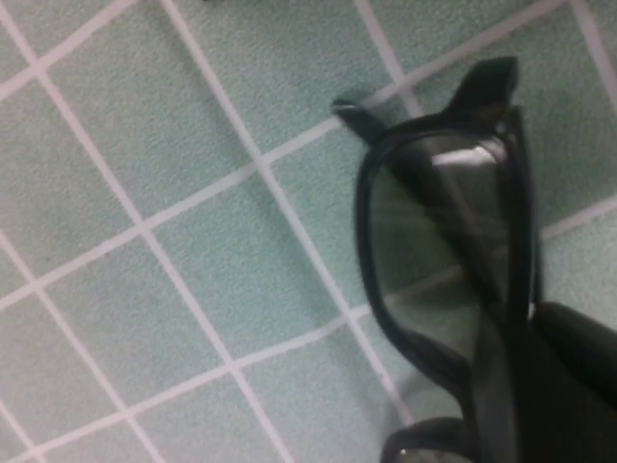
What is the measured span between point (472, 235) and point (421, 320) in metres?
0.028

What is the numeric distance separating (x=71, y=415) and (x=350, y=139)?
12.7 cm

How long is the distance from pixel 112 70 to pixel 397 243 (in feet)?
0.285

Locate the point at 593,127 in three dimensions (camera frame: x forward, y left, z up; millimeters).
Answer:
(140, -68, 28)

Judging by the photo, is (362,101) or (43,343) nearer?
(362,101)

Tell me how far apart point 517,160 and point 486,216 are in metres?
0.015

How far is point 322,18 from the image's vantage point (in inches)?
5.53

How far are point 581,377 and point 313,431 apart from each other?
10.4cm

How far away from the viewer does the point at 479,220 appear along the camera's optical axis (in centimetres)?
14.6

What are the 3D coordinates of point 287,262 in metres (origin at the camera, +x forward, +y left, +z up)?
(0.162, 0.005, -0.005)

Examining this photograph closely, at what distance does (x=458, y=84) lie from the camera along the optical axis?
141 mm

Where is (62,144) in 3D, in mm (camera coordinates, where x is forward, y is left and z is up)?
(162, 67, 27)

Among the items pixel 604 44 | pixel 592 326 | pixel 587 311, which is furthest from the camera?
pixel 587 311

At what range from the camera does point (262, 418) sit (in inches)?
7.08

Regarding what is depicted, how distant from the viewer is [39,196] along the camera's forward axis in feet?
0.551

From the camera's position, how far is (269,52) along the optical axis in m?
0.145

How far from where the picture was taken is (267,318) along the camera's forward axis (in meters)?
0.169

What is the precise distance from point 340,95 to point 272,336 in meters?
0.071

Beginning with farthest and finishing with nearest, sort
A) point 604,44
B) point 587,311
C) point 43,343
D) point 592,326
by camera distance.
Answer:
point 43,343, point 587,311, point 604,44, point 592,326

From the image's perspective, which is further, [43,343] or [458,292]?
[43,343]

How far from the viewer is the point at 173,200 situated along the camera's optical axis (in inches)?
6.37

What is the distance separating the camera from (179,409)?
184mm

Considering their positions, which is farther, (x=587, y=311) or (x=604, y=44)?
(x=587, y=311)
